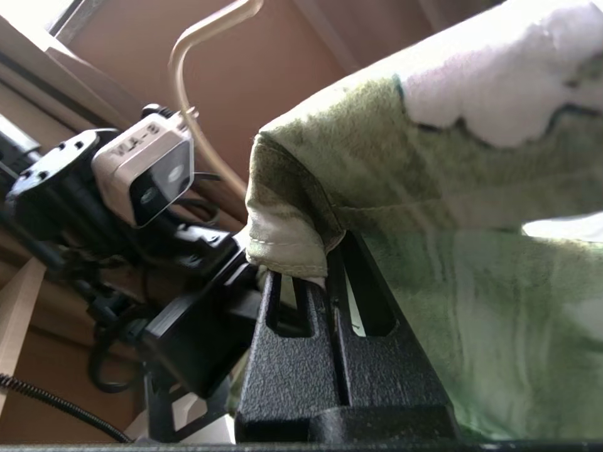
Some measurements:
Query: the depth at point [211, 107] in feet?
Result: 5.1 feet
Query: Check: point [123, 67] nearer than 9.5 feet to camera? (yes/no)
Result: Yes
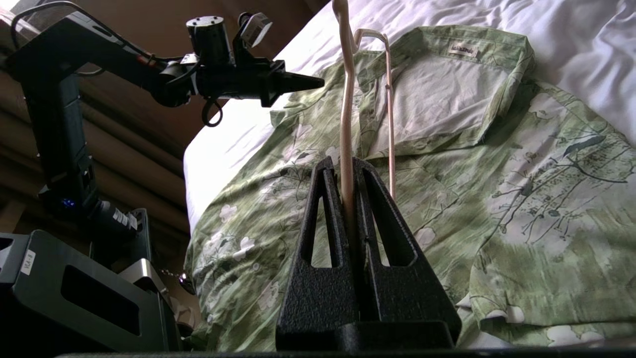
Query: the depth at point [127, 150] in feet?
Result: 4.7 feet
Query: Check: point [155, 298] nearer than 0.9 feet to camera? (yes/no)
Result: No
